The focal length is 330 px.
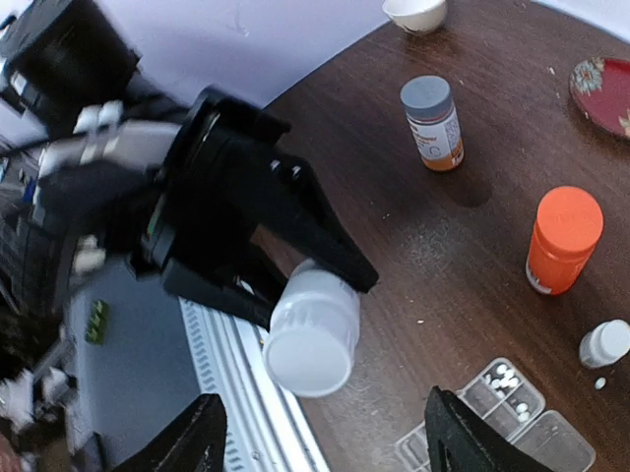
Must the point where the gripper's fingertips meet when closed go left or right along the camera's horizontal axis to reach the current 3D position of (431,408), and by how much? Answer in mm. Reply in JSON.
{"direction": "right", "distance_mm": 31}

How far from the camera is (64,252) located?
68 mm

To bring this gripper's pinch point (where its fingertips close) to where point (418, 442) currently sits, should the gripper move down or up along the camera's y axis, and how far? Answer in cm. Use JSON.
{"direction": "down", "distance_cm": 13.5}

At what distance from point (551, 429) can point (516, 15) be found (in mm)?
630

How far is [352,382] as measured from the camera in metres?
0.315

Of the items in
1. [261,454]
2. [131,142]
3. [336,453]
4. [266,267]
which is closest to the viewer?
[131,142]

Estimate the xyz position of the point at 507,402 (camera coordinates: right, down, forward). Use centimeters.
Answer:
(16.4, 14.8, 23.4)

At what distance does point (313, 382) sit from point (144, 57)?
0.652m

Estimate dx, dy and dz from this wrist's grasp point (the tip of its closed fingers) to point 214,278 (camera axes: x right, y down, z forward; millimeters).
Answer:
(-47, -35, 47)

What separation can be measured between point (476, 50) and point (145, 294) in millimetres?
701

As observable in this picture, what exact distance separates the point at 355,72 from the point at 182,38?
1.088 feet

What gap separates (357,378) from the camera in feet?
1.033

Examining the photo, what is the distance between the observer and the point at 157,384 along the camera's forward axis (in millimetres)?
428

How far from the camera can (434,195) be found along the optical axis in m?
0.369

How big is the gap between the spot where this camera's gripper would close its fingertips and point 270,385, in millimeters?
291

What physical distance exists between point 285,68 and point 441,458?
707 millimetres

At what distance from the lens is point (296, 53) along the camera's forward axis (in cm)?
62.9

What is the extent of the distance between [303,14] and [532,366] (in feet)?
2.256

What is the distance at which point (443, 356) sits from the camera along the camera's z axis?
286 mm

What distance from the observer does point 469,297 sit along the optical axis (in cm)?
30.0

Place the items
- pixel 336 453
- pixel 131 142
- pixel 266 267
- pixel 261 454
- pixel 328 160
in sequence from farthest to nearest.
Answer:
1. pixel 328 160
2. pixel 261 454
3. pixel 336 453
4. pixel 266 267
5. pixel 131 142

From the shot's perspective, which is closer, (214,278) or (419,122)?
(214,278)

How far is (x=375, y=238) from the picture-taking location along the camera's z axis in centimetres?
38.0

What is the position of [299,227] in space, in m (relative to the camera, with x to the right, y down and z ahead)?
(-0.008, -0.002, 0.127)

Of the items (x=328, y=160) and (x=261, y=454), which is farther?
(x=328, y=160)

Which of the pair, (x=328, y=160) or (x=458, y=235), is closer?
(x=458, y=235)

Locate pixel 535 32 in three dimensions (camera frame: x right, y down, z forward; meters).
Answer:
(0.359, -0.333, 0.404)
